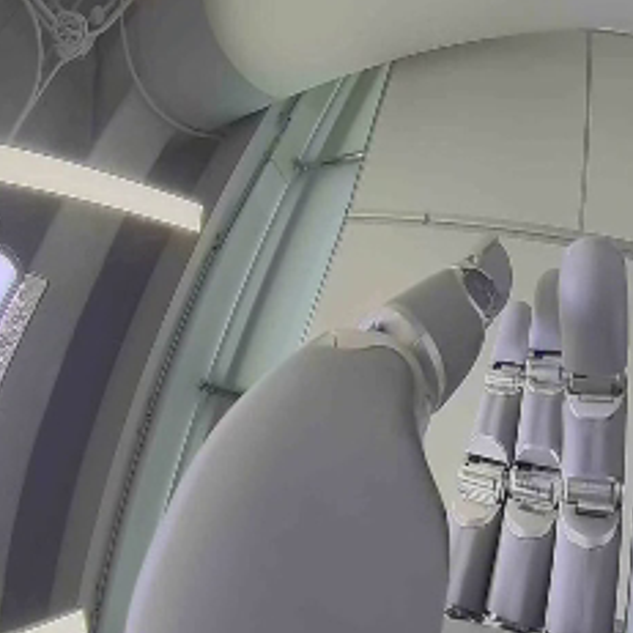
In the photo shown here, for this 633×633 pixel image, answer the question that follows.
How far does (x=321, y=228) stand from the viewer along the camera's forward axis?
187.9 centimetres

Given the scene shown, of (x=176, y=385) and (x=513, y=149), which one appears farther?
(x=176, y=385)

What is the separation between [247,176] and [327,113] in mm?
622

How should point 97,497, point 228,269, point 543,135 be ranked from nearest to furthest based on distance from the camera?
point 543,135 < point 97,497 < point 228,269

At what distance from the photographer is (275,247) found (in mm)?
2047

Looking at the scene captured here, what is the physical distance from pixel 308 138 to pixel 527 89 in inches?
54.66

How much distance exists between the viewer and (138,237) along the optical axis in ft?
6.16

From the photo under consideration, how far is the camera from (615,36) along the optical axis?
3.622 ft

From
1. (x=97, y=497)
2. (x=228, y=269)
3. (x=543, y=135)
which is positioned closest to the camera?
(x=543, y=135)

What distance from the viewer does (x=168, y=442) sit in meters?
1.80

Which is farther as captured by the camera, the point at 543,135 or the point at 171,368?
the point at 171,368

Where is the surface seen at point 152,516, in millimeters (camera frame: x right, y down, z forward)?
(-859, 747, 1703)

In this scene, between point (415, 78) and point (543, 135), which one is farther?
point (415, 78)

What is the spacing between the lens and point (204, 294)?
193.4cm

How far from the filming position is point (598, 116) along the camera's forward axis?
1031mm

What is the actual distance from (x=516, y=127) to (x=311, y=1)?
0.85 metres

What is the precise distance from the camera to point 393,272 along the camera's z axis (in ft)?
4.06

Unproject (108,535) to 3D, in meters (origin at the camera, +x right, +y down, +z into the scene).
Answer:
(-1.034, 0.759, 1.545)

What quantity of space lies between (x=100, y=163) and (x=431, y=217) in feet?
5.30

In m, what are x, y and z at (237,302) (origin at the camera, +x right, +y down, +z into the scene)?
(-0.432, -0.066, 2.058)

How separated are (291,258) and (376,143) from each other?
25.59 inches

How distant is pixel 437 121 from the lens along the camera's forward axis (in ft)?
4.60

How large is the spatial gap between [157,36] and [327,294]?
138.3 cm
